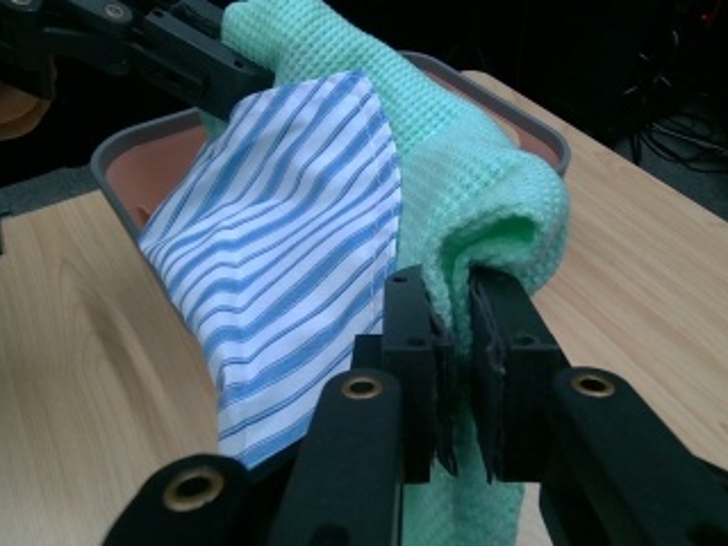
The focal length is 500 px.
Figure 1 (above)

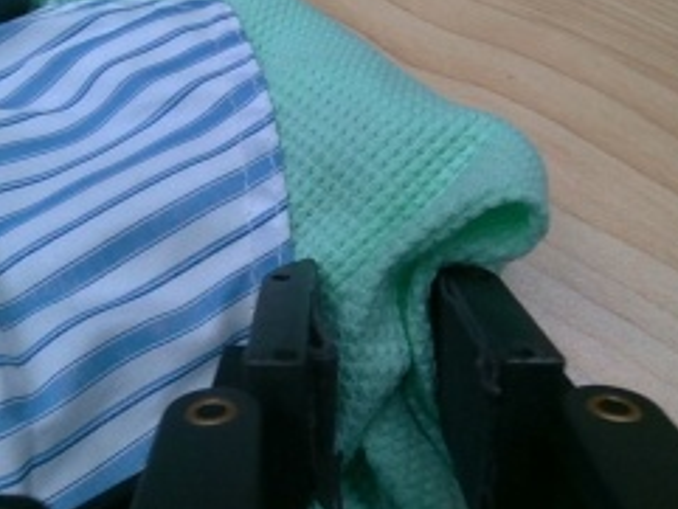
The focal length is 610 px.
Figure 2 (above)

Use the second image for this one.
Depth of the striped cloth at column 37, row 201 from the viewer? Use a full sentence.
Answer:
Along the camera's viewing axis, the striped cloth at column 37, row 201 is 9.2 centimetres out.
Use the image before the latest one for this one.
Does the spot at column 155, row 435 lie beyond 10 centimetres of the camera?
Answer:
yes
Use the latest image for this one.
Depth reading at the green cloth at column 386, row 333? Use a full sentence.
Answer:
From where the picture was taken, the green cloth at column 386, row 333 is about 9.0 centimetres away.
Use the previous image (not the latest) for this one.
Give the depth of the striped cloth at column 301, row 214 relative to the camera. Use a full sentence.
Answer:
The camera is separated from the striped cloth at column 301, row 214 by 14.6 centimetres.
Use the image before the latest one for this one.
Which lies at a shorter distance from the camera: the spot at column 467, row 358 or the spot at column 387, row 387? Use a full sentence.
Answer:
Looking at the spot at column 467, row 358 and the spot at column 387, row 387, what sits nearer the lens is the spot at column 387, row 387.
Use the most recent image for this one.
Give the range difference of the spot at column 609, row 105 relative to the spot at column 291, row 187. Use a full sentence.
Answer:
Taking the spot at column 291, row 187 as the reference, the spot at column 609, row 105 is farther away by 4.3 centimetres.
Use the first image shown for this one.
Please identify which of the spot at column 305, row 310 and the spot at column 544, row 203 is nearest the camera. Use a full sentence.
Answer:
Comparing how far the spot at column 305, row 310 and the spot at column 544, row 203 are from the camera, the nearer is the spot at column 544, row 203.
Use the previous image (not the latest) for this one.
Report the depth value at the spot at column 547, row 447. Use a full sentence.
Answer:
The z-distance from the camera to the spot at column 547, row 447 is 7.2 centimetres.
